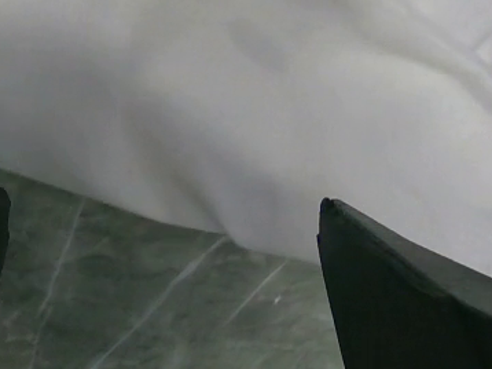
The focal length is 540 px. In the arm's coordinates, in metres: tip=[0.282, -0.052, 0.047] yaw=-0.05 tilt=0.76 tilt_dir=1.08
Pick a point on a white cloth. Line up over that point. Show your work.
White cloth: pixel (210, 19)
Going straight down, the gripper lands at: (123, 173)
Gap right in the image ≈ 0.030 m
Gap up in the image ≈ 0.052 m
Image right, in the arm's axes = (cos(yaw), sin(yaw)) = (cos(-0.05), sin(-0.05)) = (0.999, -0.050)
Image up, in the arm's axes = (-sin(yaw), cos(yaw)) = (0.050, 0.999)
Move = gap right × image right + gap up × image up = 0.030 × (0.999, -0.050) + 0.052 × (0.050, 0.999) = (0.033, 0.050) m
Target = tip + move = (0.282, -0.052) + (0.033, 0.050) = (0.315, -0.002) m
Distance to move = √(0.033² + 0.050²) = 0.060 m
Lined up already (within 0.02 m)? 0.060 ≥ 0.02, so no
